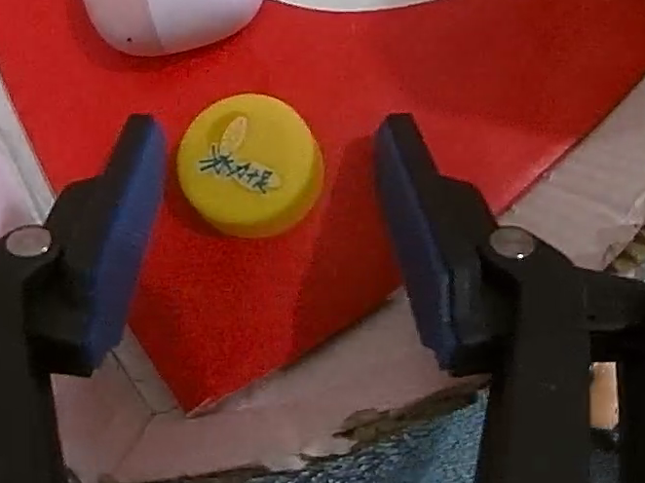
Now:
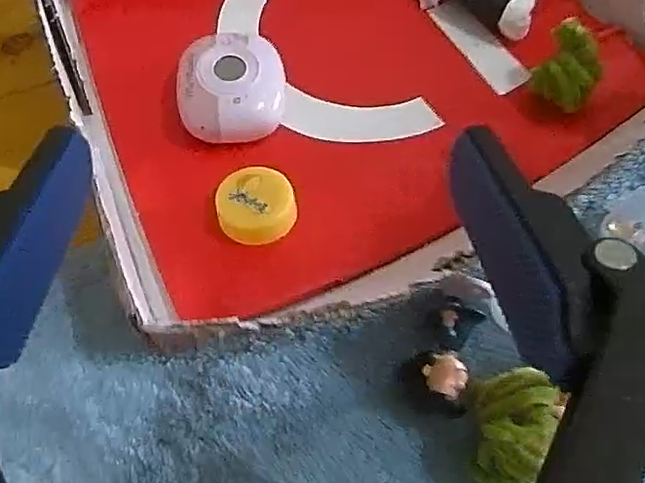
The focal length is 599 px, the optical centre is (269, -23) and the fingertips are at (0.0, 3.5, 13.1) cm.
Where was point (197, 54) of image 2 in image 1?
out of view
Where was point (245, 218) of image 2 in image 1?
[235, 203]
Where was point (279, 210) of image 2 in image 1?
[291, 176]
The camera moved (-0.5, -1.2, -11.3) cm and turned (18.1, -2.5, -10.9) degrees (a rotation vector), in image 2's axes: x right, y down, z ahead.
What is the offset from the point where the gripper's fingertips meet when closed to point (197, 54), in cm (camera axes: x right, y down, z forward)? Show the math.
Same point in image 1: out of view, so can't triangulate
Depth: about 26.1 cm
Right of the camera = (x - centre x) * depth / focal length = (197 - 269) * 26.1 / 599 = -3.1 cm
Down from the camera = (y - centre y) * depth / focal length = (54 - (-23)) * 26.1 / 599 = 3.4 cm
From the fingertips = (right, down, depth) - fingertips = (-3.1, 3.4, 26.1) - (0.0, 3.5, 13.1) = (-3.1, -0.1, 13.0) cm
Would closing now pinch that exact spot? no
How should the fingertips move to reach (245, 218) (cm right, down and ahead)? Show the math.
Same point in image 1: (235, 203)
Lens distortion: large, but it mostly cancels out here
Corrected for the turn = (235, 203) rotated by (-18.1, 2.5, 10.9) degrees = (187, 444)
Shift in y = 444 - 218 = 226 px
Pixels from centre = 444 - (-23) = 467 px
Depth = (focal length * move down - pixels from centre * move ahead) / shift = (599 * (-1.2) - 467 * (-11.3)) / 226 = (-718.8 - (-5277.1)) / 226 = 4558.3 / 226 = 20.2 cm
Right of the camera: about -0.9 cm
Down from the camera: about 8.6 cm
From the fingertips = (right, down, depth) - fingertips = (-0.9, 8.6, 20.2) - (0.0, 3.5, 13.1) = (-0.9, 5.1, 7.1) cm
Would closing now pinch that exact spot? no
